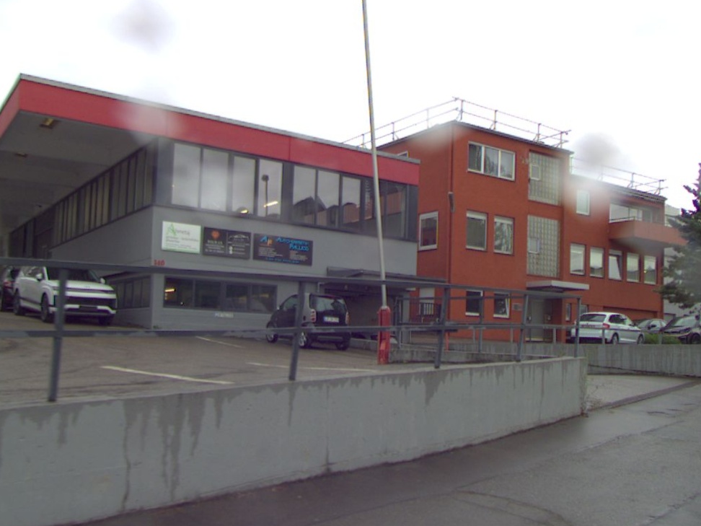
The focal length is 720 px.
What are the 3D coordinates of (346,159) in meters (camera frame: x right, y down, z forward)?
(-0.17, -3.38, 24.56)

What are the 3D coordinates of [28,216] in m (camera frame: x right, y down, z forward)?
(-16.83, -2.36, 36.49)

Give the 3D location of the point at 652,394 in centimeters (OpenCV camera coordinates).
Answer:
(512, 217, 1250)

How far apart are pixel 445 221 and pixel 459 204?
2.97ft

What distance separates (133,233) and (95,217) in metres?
4.94

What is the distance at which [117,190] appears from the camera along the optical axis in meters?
24.0

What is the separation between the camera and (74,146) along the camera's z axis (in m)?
23.9

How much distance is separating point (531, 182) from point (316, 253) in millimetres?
15558

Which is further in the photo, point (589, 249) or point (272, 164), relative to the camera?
point (589, 249)

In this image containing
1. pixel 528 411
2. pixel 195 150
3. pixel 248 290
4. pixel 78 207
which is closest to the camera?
pixel 528 411

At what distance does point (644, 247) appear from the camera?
4494cm

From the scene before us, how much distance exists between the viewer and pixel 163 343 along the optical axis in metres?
15.3

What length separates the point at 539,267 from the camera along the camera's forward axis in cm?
3524

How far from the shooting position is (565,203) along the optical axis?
37113 mm

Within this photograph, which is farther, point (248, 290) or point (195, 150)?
point (195, 150)

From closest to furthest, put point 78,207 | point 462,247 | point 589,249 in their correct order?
point 78,207, point 462,247, point 589,249

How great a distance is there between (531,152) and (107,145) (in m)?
20.2

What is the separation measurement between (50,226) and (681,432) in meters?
29.6

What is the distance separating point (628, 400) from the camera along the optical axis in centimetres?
1164

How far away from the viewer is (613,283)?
43055 millimetres

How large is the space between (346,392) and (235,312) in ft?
53.3

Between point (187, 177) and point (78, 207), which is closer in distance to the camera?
point (187, 177)

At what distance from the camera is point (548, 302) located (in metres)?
36.1
